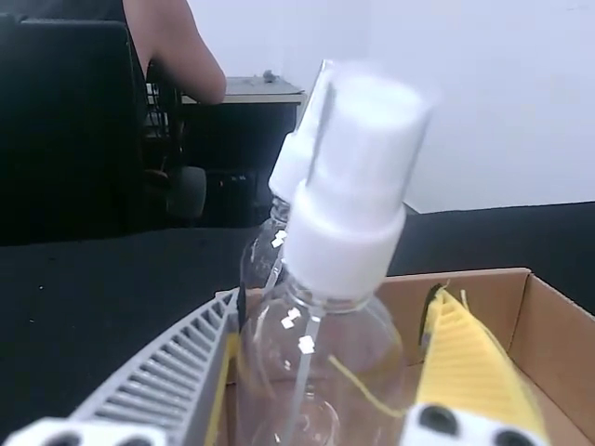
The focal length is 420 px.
Tell me the distance from the camera to the spot at 103,29. Answer in millimetres.
=> approx. 440 mm
From the camera's viewpoint, is the spot at 123,40 closer in than the spot at 511,98? Return a boolean.
=> true
What distance separates the spot at 70,274 from the camera, in millimetres?
=> approx. 297 mm
The spot at 233,200 closer than the spot at 72,364? Return a boolean.
=> false
Give me the depth of the spot at 87,382. Answer in millimetres.
=> approx. 210 mm
how far between the spot at 70,274 and the spot at 87,382
Answer in millimetres.
=> approx. 110 mm
